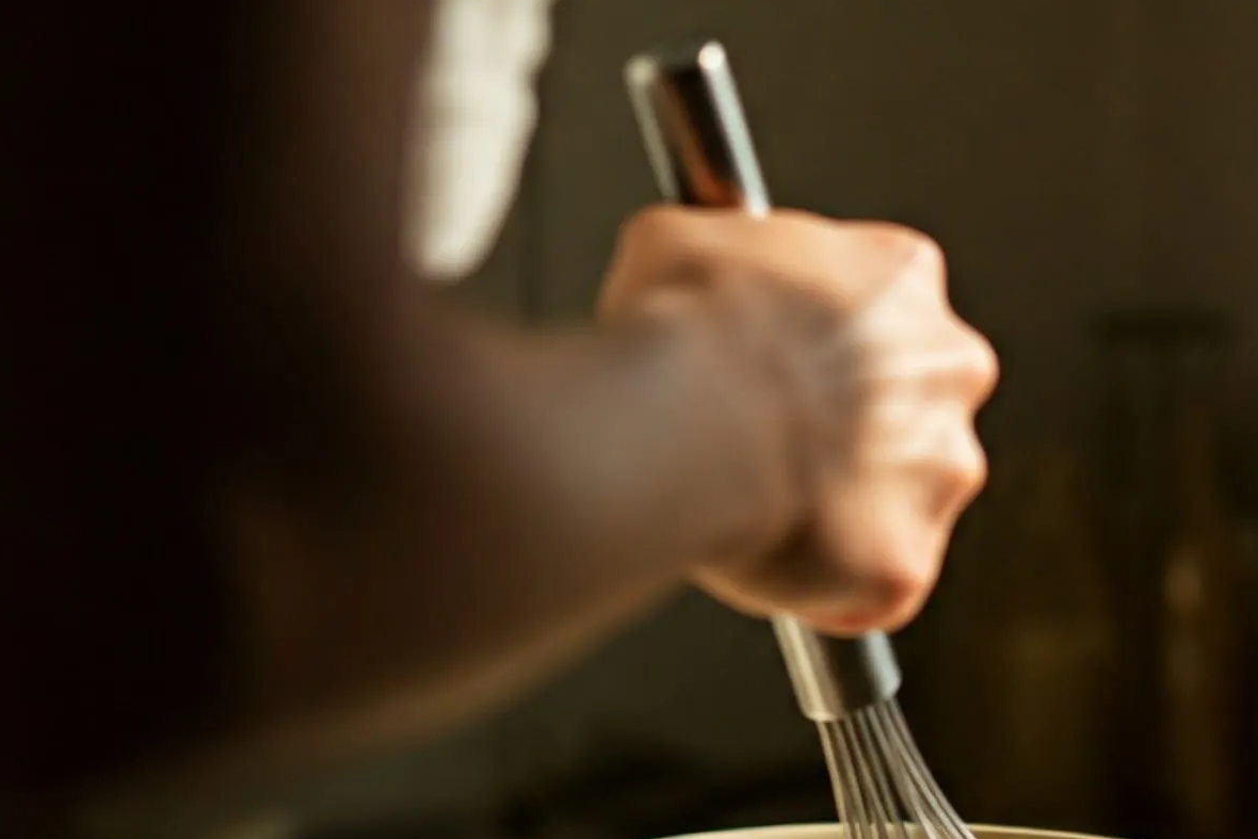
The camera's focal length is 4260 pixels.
1. Which is closer to the camera if you compare the point at x=562, y=504 and the metal whisk at x=863, y=716?
(A) the point at x=562, y=504
(B) the metal whisk at x=863, y=716
A
2. Which is closer to the camera if you compare the whisk handle at x=735, y=182 and the glass bottle at x=1177, y=581?
(A) the whisk handle
(B) the glass bottle
A
3. Which is closer to the camera if you compare the point at x=1149, y=402 and the point at x=617, y=471?
(A) the point at x=617, y=471
(B) the point at x=1149, y=402
A
4. What's the range from the camera to the point at x=1144, y=538?
(A) 341.0 centimeters
(B) 166.6 centimeters
B
5. How far off is the metal whisk at x=863, y=716 from the point at x=562, y=504?
(A) 29.4 centimeters
(B) 14.2 centimeters
A
6. Determine the distance from the whisk handle at x=735, y=182 to the glass bottle at x=1177, y=581.
(A) 137.9 centimeters
(B) 67.0 centimeters
B
